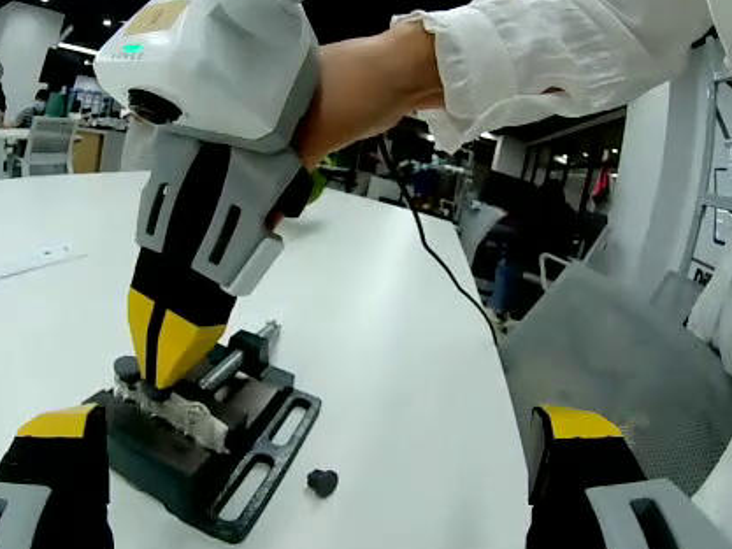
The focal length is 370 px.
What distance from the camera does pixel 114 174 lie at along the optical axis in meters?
1.01

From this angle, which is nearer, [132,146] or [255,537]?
[255,537]

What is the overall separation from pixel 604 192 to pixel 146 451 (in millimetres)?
3302

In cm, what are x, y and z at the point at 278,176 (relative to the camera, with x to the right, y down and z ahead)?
(-3.5, -4.0, 14.3)

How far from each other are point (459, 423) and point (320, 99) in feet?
0.95

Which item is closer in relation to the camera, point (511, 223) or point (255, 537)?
point (255, 537)

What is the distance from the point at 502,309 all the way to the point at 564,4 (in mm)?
2790

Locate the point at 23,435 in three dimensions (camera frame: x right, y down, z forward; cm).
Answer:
(-8.2, 4.3, 5.5)

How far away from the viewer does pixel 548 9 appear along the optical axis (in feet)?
0.51

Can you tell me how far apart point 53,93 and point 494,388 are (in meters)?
4.40

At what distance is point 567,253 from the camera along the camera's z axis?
2.63 m

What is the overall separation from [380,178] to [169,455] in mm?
5206

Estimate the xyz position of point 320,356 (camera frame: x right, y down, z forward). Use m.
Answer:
(-0.045, 0.084, 0.367)

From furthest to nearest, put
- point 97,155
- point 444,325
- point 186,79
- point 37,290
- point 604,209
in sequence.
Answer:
point 97,155
point 604,209
point 444,325
point 37,290
point 186,79

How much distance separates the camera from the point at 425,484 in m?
0.23

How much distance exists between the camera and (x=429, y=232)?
1300 mm

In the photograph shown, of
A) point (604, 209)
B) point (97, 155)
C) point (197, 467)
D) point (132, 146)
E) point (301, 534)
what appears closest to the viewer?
point (197, 467)

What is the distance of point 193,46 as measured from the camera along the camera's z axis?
0.09 meters

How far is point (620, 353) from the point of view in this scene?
12.23 inches

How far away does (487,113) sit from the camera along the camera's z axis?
0.18 meters

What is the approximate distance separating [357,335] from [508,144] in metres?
6.41

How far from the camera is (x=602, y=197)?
2583mm

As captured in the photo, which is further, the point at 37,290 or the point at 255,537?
the point at 37,290
